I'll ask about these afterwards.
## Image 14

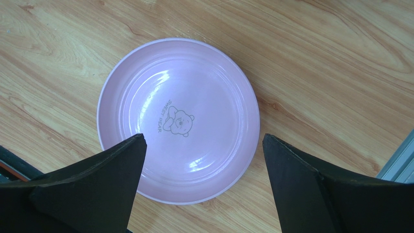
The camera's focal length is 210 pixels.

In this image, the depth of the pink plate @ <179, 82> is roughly 26 centimetres.
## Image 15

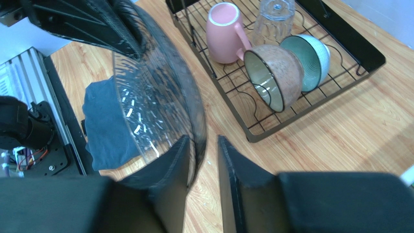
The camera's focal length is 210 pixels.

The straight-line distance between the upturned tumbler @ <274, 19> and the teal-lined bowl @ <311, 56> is 10 centimetres.
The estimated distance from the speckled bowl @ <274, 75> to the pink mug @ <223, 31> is 13 centimetres.
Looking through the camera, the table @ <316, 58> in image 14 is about 25 centimetres away.
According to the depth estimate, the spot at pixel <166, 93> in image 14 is 27 centimetres from the camera.
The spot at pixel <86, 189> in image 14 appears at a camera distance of 8 centimetres.
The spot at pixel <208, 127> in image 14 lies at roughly 26 centimetres from the camera.
